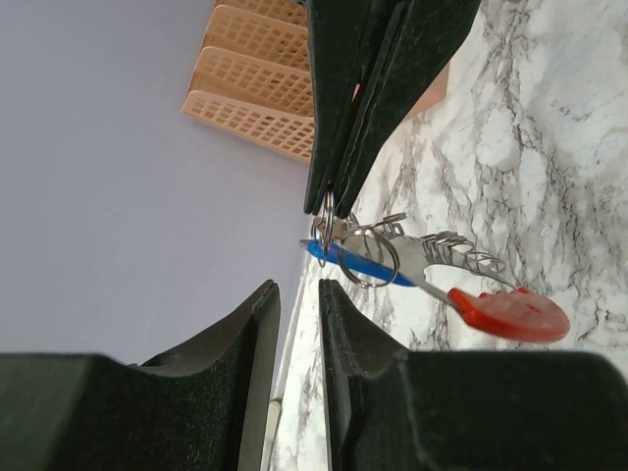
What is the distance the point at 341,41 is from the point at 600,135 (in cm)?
28.6

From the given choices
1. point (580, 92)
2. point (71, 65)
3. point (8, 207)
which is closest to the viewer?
point (580, 92)

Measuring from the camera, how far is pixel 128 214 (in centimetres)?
59.1

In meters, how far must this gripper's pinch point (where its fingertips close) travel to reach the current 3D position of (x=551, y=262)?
0.253

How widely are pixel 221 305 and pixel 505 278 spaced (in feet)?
1.495

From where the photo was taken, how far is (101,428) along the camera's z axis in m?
0.034

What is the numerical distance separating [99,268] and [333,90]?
1.834 feet

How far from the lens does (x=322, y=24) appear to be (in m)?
0.115

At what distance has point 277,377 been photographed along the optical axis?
0.677m

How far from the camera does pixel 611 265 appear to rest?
10.67 inches

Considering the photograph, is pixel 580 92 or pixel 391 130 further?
pixel 580 92

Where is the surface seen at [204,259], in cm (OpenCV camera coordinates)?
(-18.9, 3.1, 64.1)

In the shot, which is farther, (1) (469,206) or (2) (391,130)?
(1) (469,206)

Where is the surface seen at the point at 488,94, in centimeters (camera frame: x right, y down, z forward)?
(18.8, -16.1, 42.1)

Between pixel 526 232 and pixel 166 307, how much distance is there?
0.513 metres

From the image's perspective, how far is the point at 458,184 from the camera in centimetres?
42.2

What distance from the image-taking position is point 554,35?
365mm

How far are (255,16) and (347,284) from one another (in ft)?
1.484

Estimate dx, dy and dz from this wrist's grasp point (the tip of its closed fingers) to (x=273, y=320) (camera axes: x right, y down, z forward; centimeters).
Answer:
(-0.8, 0.8, -2.1)

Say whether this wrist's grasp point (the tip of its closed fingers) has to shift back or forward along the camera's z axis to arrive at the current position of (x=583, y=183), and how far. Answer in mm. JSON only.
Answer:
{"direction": "forward", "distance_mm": 155}

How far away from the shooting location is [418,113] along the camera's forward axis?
52.3 cm

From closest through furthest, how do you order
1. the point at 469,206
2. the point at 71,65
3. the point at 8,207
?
the point at 469,206 → the point at 8,207 → the point at 71,65

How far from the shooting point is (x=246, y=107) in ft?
1.936

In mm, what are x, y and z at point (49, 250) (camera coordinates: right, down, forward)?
(-378, 14, 537)

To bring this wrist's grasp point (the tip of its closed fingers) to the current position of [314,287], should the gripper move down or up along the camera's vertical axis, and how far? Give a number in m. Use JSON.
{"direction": "down", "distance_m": 0.059}

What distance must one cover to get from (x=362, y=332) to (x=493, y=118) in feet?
1.276

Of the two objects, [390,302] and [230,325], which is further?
[390,302]
